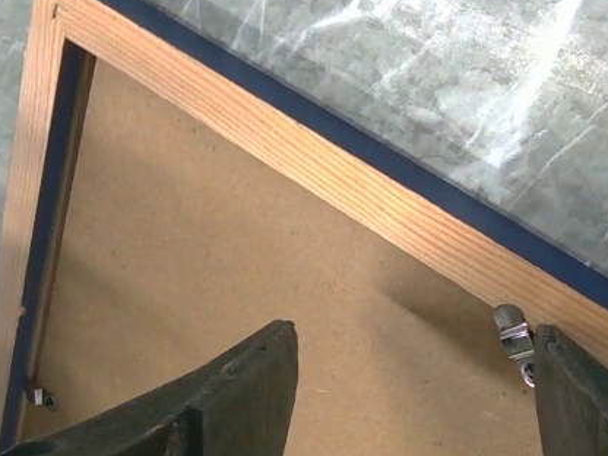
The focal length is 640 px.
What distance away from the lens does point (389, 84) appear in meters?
0.171

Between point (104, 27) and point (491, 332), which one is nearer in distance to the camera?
point (491, 332)

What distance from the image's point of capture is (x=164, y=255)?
0.219 metres

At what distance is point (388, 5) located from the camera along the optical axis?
167mm

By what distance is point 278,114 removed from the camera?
171 mm

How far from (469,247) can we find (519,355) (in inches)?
1.23

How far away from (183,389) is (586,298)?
0.089 m

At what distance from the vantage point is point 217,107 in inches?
7.16

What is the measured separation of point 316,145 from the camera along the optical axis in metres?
0.167

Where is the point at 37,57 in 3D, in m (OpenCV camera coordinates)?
(-0.080, -0.052, 0.218)

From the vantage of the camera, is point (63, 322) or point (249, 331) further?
point (63, 322)

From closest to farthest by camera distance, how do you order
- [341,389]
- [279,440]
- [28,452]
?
[28,452], [279,440], [341,389]

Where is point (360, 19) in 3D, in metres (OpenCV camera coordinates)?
(0.015, -0.056, 0.172)

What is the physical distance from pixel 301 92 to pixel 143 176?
61 mm

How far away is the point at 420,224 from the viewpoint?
15.5cm

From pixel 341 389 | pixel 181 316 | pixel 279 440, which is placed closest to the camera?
pixel 279 440

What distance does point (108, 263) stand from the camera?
23.6 centimetres

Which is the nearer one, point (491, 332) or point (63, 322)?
point (491, 332)

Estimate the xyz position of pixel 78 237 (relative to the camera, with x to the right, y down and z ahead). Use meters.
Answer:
(-0.077, 0.004, 0.242)

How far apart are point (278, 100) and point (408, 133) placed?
36 millimetres

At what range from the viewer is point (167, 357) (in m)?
0.230

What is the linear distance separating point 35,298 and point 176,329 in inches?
2.61
